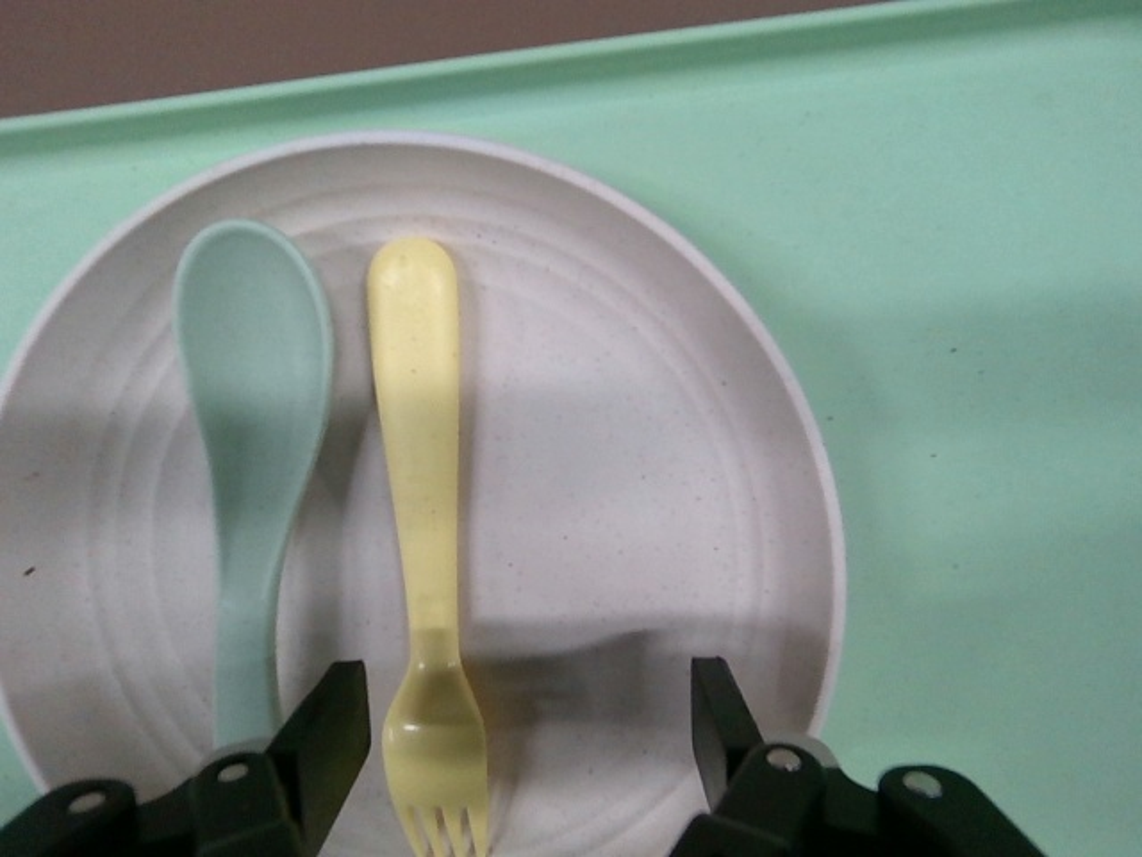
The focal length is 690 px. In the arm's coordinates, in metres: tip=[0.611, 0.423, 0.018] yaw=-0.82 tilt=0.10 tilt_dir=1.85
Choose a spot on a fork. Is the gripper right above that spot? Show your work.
Fork: at (427, 518)
Spot straight below the gripper: (536, 663)
Offset right in the picture ~ -0.024 m
Offset up in the picture ~ 0.039 m
Picture right, in the arm's axes = (cos(yaw), sin(yaw)) = (cos(-0.82), sin(-0.82)) = (0.682, -0.731)
Picture up, in the arm's axes = (-sin(yaw), cos(yaw)) = (0.731, 0.682)
Move = offset right * picture right + offset up * picture up = -0.024 * (0.682, -0.731) + 0.039 * (0.731, 0.682) = (0.012, 0.044) m
New position = tip + move = (0.611, 0.423) + (0.012, 0.044) = (0.623, 0.467) m
Distance to move = sqrt(0.012**2 + 0.044**2) = 0.046 m
Lined up (within 0.02 m)? 0.046 >= 0.02, so no
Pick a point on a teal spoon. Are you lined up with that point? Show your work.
Teal spoon: at (256, 465)
Spot straight below the gripper: (536, 663)
Offset right in the picture ~ -0.063 m
Offset up in the picture ~ 0.052 m
Picture right, in the arm's axes = (cos(yaw), sin(yaw)) = (cos(-0.82), sin(-0.82)) = (0.682, -0.731)
Picture up, in the arm's axes = (-sin(yaw), cos(yaw)) = (0.731, 0.682)
Move = offset right * picture right + offset up * picture up = -0.063 * (0.682, -0.731) + 0.052 * (0.731, 0.682) = (-0.005, 0.082) m
New position = tip + move = (0.611, 0.423) + (-0.005, 0.082) = (0.606, 0.505) m
Distance to move = sqrt((-0.005)**2 + 0.082**2) = 0.082 m
Lined up (within 0.02 m)? 0.082 >= 0.02, so no
